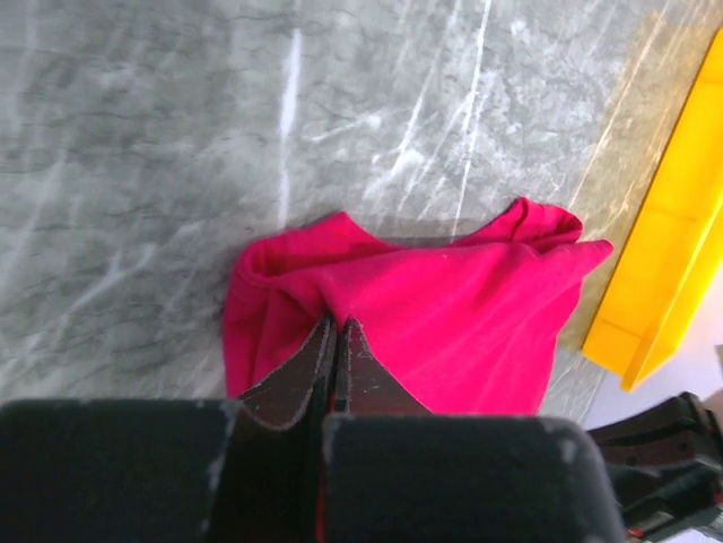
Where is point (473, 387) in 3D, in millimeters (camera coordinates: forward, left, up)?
(273, -71, -70)

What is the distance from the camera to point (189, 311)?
0.14 meters

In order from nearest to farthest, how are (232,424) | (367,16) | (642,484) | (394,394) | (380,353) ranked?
1. (232,424)
2. (394,394)
3. (367,16)
4. (380,353)
5. (642,484)

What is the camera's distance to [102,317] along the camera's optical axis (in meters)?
0.13

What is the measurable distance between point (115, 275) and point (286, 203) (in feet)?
0.19

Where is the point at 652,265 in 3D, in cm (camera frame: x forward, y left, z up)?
(43.9, -29.3, 0.9)

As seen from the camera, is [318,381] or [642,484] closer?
[318,381]

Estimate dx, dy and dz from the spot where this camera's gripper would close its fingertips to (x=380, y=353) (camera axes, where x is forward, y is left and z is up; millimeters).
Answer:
(36, -14, -15)

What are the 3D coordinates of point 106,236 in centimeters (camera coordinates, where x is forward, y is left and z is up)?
(12.0, 6.9, 1.0)

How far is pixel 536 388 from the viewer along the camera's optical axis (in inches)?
13.80

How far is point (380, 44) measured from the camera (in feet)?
0.51

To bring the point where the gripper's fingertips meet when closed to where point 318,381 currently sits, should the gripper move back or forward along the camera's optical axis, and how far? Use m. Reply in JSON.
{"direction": "back", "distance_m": 0.059}

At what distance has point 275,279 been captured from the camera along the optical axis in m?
0.15

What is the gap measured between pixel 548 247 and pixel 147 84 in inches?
9.48

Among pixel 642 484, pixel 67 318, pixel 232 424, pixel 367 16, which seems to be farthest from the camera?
pixel 642 484

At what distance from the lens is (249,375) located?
160 millimetres

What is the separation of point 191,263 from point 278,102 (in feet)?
0.19

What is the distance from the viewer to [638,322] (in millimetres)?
447

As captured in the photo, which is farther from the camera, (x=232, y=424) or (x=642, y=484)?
(x=642, y=484)

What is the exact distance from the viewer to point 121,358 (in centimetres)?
13.5

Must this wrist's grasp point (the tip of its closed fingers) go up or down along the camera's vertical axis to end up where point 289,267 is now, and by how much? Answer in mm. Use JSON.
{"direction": "up", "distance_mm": 20}

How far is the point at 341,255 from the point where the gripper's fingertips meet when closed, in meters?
0.03

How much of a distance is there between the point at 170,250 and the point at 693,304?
2.212 feet

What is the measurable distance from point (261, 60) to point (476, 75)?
0.361 ft

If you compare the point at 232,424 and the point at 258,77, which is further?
the point at 258,77

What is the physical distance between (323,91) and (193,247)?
0.07 meters

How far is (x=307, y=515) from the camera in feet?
0.23
